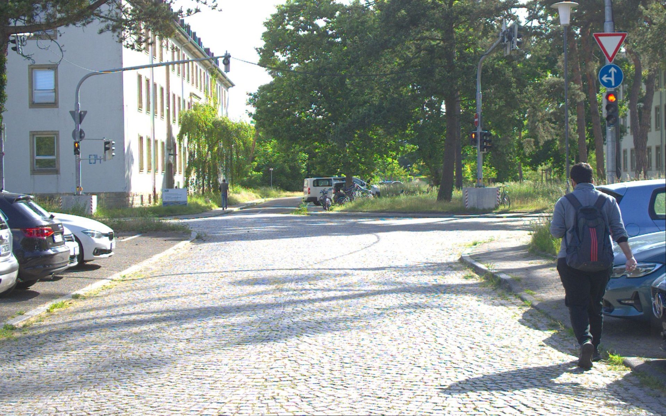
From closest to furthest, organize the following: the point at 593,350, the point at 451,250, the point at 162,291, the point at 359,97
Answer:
the point at 593,350 < the point at 162,291 < the point at 451,250 < the point at 359,97

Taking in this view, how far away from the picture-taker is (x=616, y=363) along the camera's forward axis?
1023 cm

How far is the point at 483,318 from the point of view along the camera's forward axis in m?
13.2

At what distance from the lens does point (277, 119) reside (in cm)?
7079

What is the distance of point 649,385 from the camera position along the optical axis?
906 centimetres

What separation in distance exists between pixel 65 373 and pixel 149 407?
2.02m

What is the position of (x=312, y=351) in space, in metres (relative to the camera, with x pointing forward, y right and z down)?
(10.44, -0.16, 1.29)

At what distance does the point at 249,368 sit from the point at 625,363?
10.5 ft

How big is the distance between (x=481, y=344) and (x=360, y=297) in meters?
4.43

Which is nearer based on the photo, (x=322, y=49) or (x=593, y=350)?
(x=593, y=350)

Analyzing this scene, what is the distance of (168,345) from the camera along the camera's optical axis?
1107cm

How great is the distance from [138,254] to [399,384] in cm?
1718

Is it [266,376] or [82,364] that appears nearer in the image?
[266,376]

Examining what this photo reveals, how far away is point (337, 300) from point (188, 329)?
3.26 m

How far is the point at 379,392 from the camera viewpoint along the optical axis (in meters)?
8.48

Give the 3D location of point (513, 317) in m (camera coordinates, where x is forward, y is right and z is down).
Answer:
(13.49, 2.07, 1.28)

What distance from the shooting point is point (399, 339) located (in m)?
11.2

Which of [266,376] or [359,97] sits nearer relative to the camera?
[266,376]

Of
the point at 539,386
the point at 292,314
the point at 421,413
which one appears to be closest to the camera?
the point at 421,413

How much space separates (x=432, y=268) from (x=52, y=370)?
11420 mm

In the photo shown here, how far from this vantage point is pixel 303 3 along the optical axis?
7191 cm

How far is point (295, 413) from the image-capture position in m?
7.77

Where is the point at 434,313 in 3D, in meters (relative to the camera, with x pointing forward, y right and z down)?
(13.52, 1.18, 1.24)
